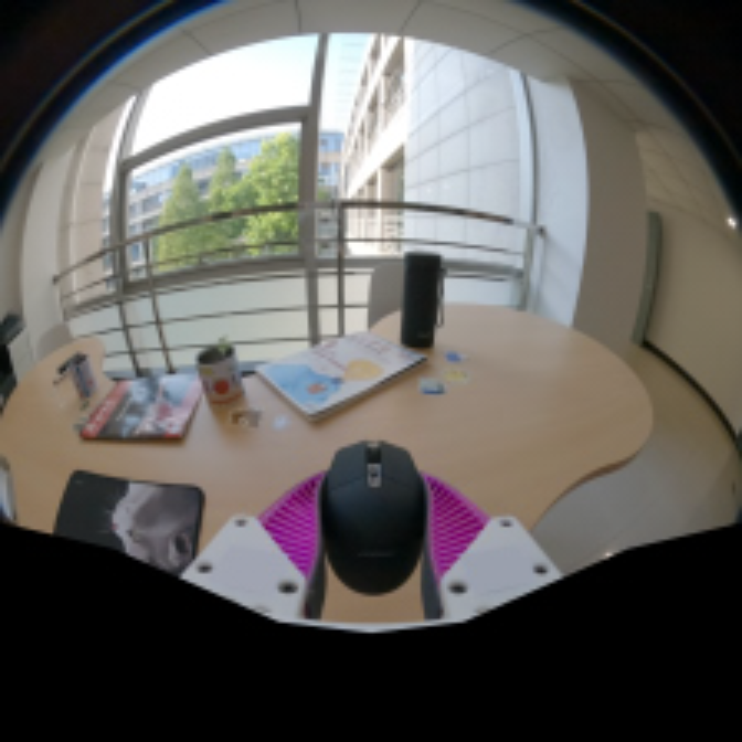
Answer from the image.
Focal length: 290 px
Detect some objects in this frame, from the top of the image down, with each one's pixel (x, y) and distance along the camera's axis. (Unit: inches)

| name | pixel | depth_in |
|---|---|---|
| black cylindrical speaker | [422, 273] | 22.7 |
| gray chair | [389, 276] | 50.8 |
| potted plant | [220, 369] | 16.2 |
| small yellow card | [455, 375] | 21.8 |
| small blue card | [428, 385] | 20.5 |
| red magazine | [163, 405] | 16.6 |

